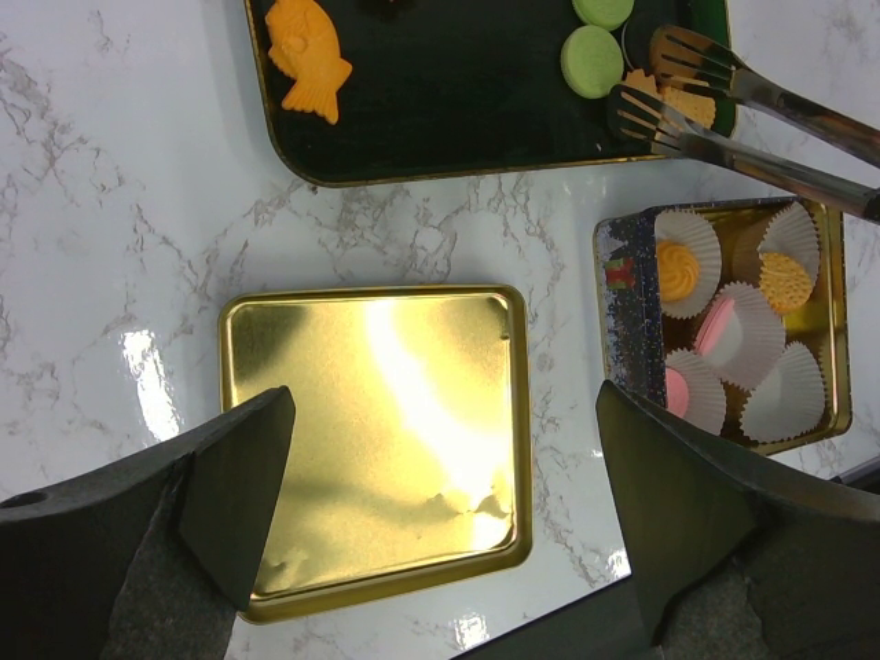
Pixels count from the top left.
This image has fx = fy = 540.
Say the orange fish is blown rightward. Does it drift toward the edge or the middle of the image? Answer: the middle
If a curtain were drawn across the photo starting from the left edge, would the orange fish be hidden before the centre is? Answer: yes
